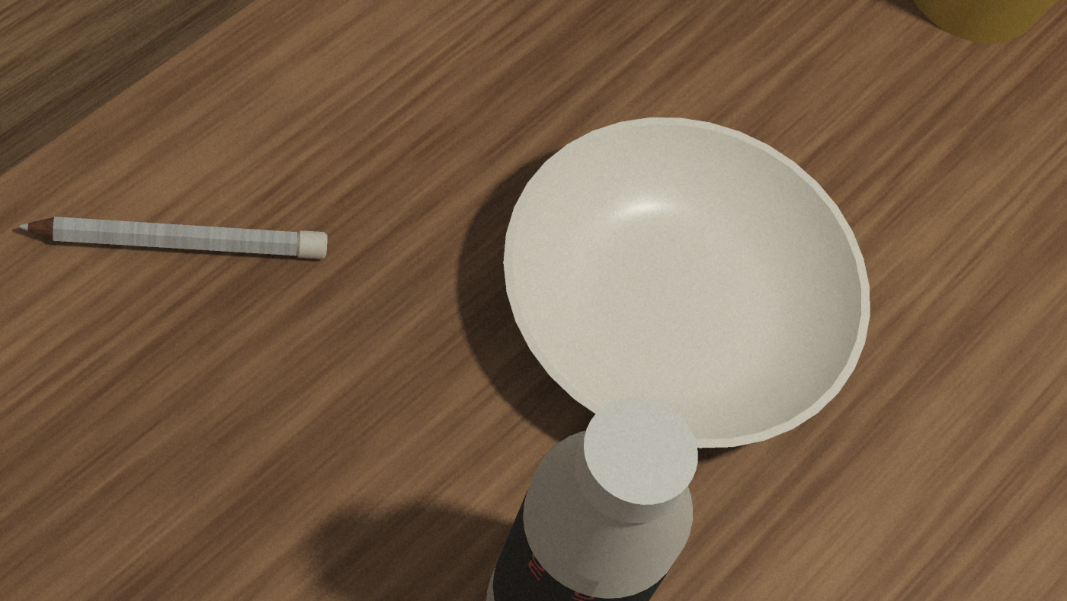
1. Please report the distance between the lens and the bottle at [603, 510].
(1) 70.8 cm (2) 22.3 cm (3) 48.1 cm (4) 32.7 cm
3
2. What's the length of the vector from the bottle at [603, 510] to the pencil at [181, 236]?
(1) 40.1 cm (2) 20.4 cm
2
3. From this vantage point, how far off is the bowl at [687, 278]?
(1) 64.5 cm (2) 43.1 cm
1
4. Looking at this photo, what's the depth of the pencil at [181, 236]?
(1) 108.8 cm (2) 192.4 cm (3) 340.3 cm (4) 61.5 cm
4
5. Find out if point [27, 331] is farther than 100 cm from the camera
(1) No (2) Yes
1
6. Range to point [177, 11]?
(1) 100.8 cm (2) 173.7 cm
2
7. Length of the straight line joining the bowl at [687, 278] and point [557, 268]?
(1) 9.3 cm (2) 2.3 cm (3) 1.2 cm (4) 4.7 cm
4
